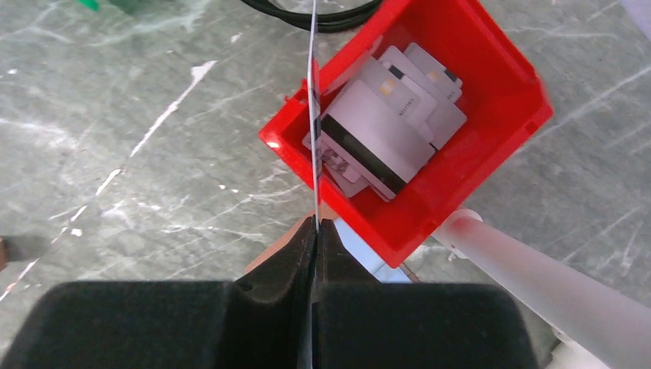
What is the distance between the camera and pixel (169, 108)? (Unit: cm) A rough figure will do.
26

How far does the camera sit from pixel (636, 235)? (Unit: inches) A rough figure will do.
12

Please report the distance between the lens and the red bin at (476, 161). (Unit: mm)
217

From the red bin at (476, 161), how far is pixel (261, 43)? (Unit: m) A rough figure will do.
0.18

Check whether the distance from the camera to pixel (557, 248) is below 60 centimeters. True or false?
True.

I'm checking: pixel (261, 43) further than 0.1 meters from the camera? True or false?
True.

